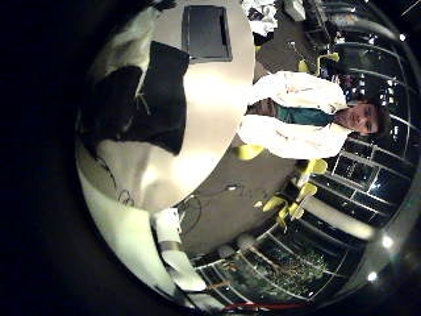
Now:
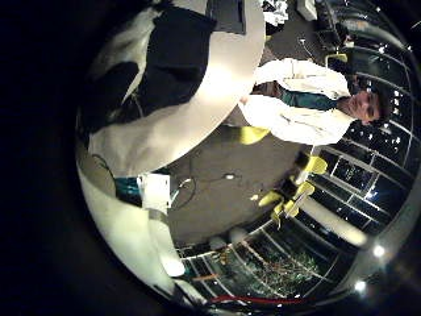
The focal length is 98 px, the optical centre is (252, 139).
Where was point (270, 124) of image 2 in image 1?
[268, 143]
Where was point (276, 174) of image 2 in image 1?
[278, 179]
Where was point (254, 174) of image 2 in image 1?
[256, 182]
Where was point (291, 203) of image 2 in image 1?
[295, 205]
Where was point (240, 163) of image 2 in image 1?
[240, 174]
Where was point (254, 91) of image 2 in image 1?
[249, 111]
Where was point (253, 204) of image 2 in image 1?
[257, 211]
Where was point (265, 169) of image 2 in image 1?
[266, 176]
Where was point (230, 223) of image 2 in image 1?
[237, 230]
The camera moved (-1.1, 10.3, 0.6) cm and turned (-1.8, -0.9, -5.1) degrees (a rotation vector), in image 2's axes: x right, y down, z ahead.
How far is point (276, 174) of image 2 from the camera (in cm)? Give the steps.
Match in image 1: (278, 179)
Lens distortion: small
Corrected for the turn = (278, 179) rotated by (1.8, 0.9, 5.1) degrees = (276, 178)
Parallax in y = 178 − 174 = 4 px, too small to triangulate
Depth ≈ 219.5 cm
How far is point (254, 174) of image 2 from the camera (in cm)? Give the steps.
Match in image 1: (256, 182)
Lens distortion: small
Corrected for the turn = (256, 182) rotated by (1.8, 0.9, 5.1) degrees = (254, 179)
Parallax in y = 179 − 174 = 5 px, too small to triangulate
Depth ≈ 170.2 cm
